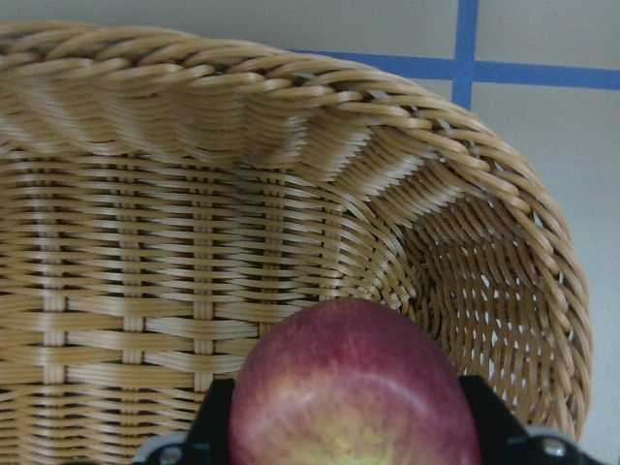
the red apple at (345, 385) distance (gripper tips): 1.7 in.
